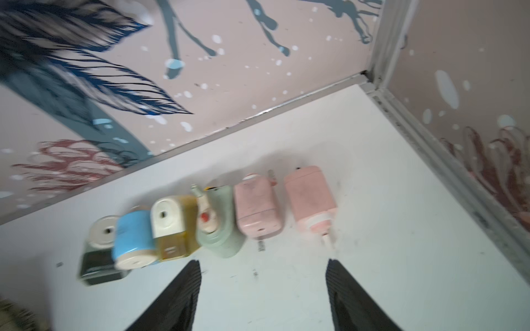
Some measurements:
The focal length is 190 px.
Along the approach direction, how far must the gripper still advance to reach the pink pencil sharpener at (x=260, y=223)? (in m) 0.119
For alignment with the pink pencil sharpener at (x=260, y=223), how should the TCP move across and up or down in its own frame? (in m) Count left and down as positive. [0.005, 0.083]
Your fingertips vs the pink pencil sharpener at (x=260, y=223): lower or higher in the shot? lower
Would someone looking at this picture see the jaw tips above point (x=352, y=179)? no
